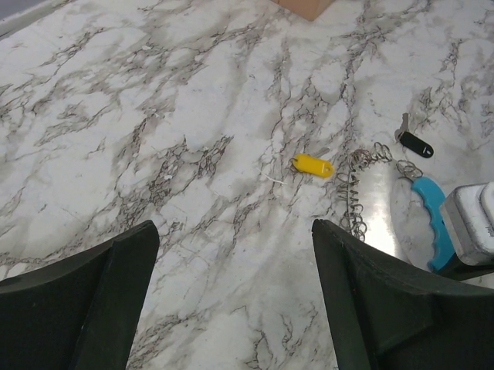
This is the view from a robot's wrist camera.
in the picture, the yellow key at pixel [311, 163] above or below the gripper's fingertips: Above.
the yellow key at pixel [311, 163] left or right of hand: Right.
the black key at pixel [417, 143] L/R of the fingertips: Right.
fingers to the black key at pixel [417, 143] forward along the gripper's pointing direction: 8 inches.
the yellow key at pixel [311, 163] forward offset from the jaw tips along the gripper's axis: 7 inches.
